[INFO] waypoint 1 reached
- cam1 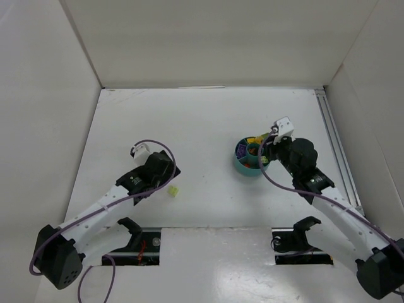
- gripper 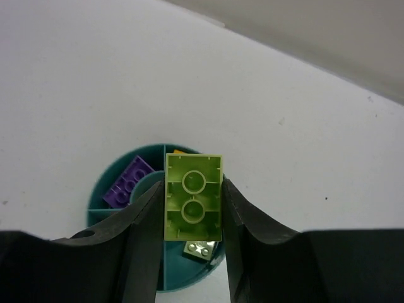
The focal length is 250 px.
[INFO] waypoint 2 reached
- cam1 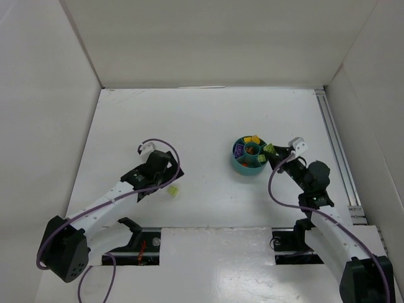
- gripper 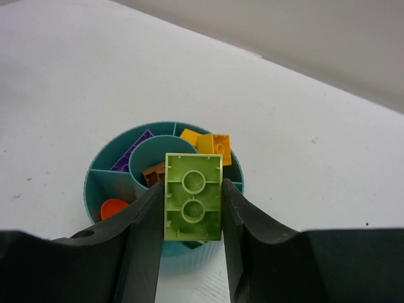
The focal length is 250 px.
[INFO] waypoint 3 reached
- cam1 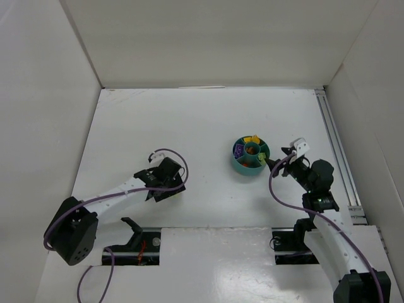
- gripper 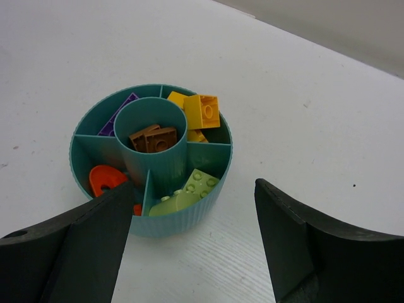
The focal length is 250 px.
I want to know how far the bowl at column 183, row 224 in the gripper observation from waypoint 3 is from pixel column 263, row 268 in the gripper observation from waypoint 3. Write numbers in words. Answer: Eleven centimetres
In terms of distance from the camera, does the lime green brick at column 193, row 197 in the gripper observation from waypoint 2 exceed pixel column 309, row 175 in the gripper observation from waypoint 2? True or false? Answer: False
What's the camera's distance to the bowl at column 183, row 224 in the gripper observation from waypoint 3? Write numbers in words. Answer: Twenty-three centimetres
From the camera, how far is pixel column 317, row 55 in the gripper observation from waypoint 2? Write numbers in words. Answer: Fifty-three centimetres
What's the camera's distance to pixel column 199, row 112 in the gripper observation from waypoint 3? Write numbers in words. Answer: Twenty-three centimetres
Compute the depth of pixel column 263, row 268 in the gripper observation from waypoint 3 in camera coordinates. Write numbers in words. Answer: Twenty-seven centimetres
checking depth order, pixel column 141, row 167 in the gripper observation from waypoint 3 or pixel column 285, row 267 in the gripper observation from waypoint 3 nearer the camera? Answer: Pixel column 285, row 267 in the gripper observation from waypoint 3
